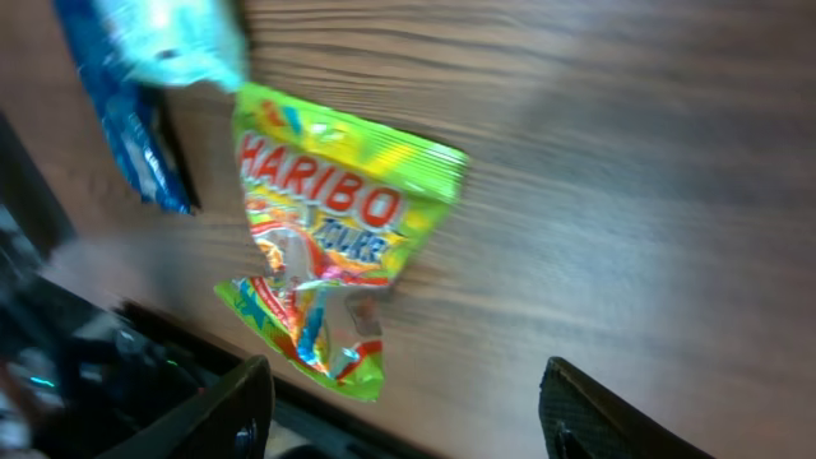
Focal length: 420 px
Operator: Which way should the gripper move sideways to bump into the long blue packet seen at (123, 100), left or right, from the camera's view?
Robot: left
Operator: Would you be wrong to say the long blue packet seen at (123, 100) is in neither the centre nor the right of the picture?
Robot: no
